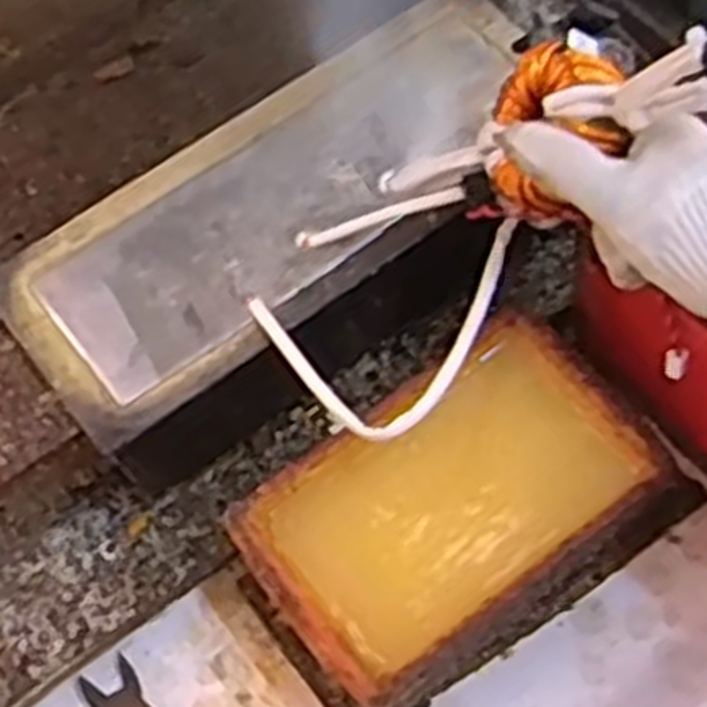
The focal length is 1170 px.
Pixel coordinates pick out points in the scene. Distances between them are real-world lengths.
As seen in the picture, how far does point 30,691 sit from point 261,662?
12.2cm

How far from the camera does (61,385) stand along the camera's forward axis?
64.8cm

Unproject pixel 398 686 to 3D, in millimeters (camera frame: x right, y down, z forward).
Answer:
(21, 159, 553)

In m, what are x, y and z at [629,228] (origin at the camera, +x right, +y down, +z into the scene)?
(0.126, -0.057, 0.529)

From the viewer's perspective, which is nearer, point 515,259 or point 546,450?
point 546,450

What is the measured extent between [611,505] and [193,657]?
0.801 feet

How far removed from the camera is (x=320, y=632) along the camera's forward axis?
57.3 cm

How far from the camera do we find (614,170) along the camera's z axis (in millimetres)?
526

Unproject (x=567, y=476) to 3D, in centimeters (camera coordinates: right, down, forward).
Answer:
(11.1, 6.4, 59.9)

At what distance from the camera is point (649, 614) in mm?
610

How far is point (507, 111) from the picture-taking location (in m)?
0.59

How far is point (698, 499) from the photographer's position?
63.4cm

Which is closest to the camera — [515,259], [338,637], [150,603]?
[338,637]

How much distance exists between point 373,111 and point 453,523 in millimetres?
260

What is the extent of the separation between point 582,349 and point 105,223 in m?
0.28

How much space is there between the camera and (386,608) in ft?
1.88

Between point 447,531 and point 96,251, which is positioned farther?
point 96,251

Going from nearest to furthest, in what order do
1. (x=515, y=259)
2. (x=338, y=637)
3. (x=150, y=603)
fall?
(x=338, y=637), (x=150, y=603), (x=515, y=259)

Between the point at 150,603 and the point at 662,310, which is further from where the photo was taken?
the point at 150,603

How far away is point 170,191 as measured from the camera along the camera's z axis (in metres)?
0.70

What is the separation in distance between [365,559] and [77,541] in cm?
18.9

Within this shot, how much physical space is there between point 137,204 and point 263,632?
0.25 m

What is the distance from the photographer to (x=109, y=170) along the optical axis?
83.0cm
